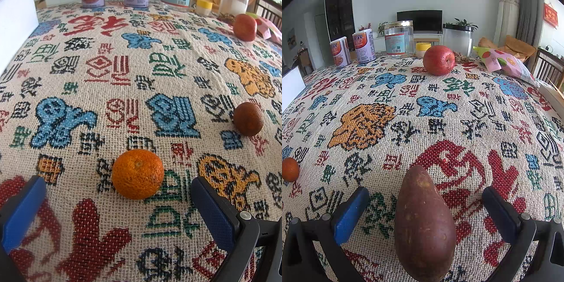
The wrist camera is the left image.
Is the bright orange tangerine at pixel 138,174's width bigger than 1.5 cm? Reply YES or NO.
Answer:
YES
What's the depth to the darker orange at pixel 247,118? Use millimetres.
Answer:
That's 120 mm.
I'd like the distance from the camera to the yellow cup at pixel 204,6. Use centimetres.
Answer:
It's roughly 34.8 cm from the lens.
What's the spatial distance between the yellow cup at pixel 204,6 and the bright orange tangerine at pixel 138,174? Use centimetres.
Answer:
Somewhere around 49.8 cm.
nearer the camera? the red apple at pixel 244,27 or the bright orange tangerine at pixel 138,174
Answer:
The bright orange tangerine is in front.
